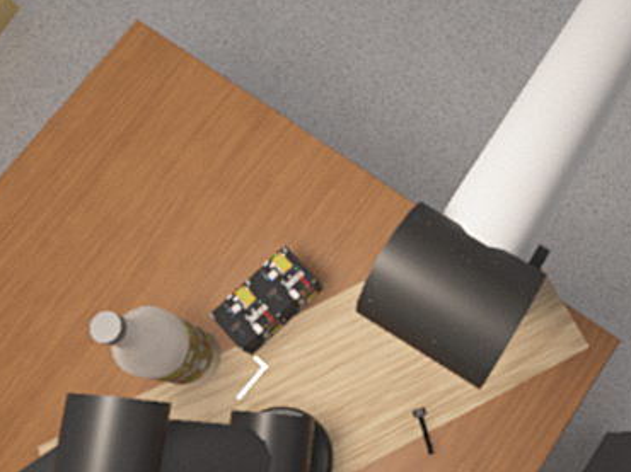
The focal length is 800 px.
If I'm looking through this camera, how far away is the bottle @ x=159, y=345?
86.6cm
Depth of the box @ x=266, y=300 from the viewer?
100.9cm
How far does the spot at pixel x=89, y=348 lie from the point of view of this shot?
110.0cm
Need the closer of the spot at pixel x=510, y=317 and the spot at pixel x=420, y=411 to the camera.
the spot at pixel x=510, y=317
Determine the distance from the box @ x=266, y=300 to the bottle @ x=159, y=345.
18.0cm
Roughly how far is the spot at pixel x=510, y=317 from the spot at pixel x=289, y=278 in the actual scene?
54.4cm
Determine the additional camera distance of the spot at pixel x=154, y=48 over the spot at pixel x=86, y=425.
46.7cm
What's the camera depth reading for the spot at pixel x=246, y=314?
100.8cm
